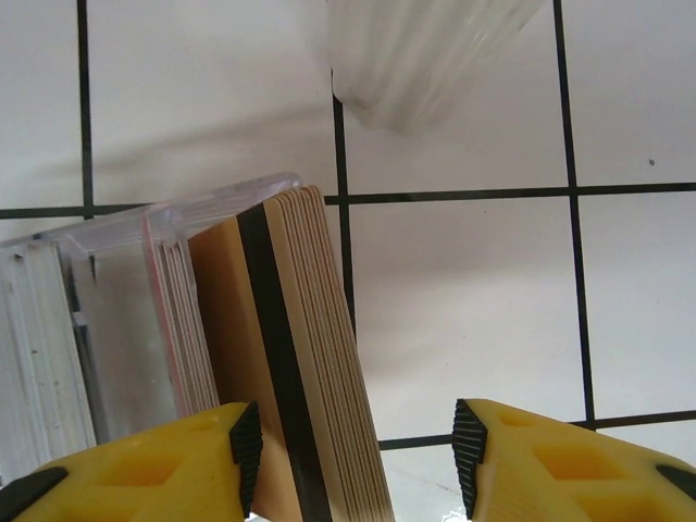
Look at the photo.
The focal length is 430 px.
<question>Please determine how far apart point (545,371) and point (393,452) are. Answer in cm. Roughly is fine. Digits only.</question>
<answer>7</answer>
<question>Next: depth of point (616,67) minus depth of point (537,459). Answer in cm. Roughly is fine. Digits only.</question>
<answer>12</answer>
<question>Is point (168,48) more distant from the camera than 40 cm?</question>
<answer>no</answer>
<question>Distance of point (545,371) from the lens, in cm? Roughly is fine. Digits only.</question>
<answer>18</answer>
